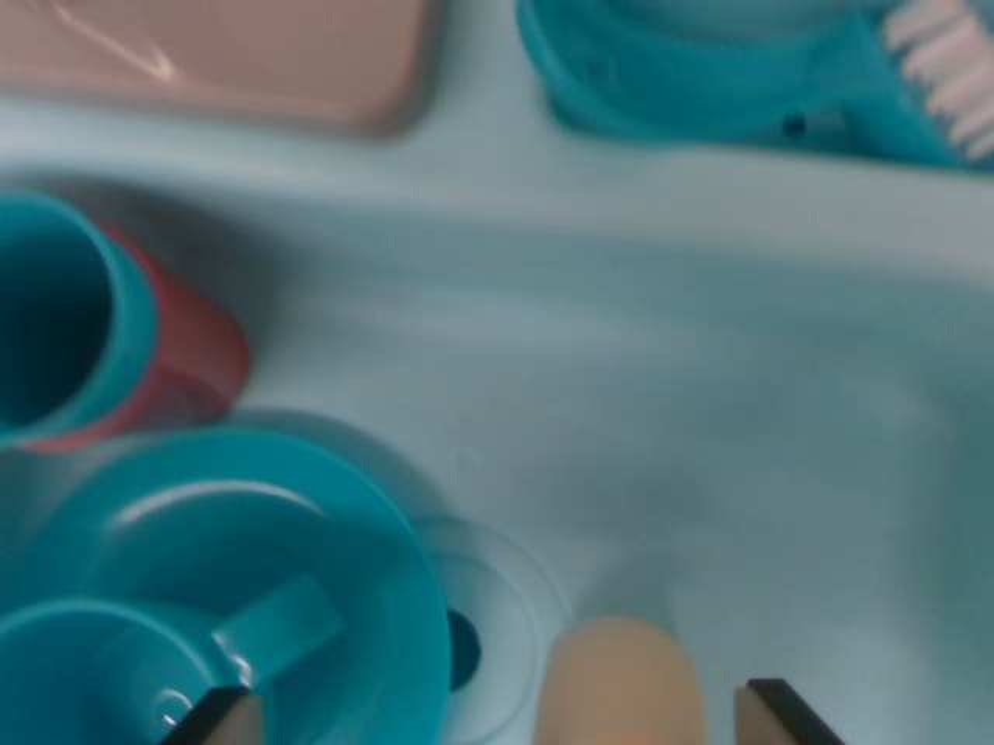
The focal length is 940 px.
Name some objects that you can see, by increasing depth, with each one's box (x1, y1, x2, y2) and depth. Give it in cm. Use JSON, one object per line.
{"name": "beige plastic object", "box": [0, 0, 441, 132], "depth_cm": 14.4}
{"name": "teal dish brush", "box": [519, 0, 994, 166], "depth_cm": 15.9}
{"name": "beige plastic object", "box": [534, 618, 707, 745], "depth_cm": 16.2}
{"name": "red plastic cup", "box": [0, 194, 250, 453], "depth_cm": 18.5}
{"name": "teal plastic cup", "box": [0, 574, 343, 745], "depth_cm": 20.2}
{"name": "teal plastic bowl", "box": [0, 428, 450, 745], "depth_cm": 21.0}

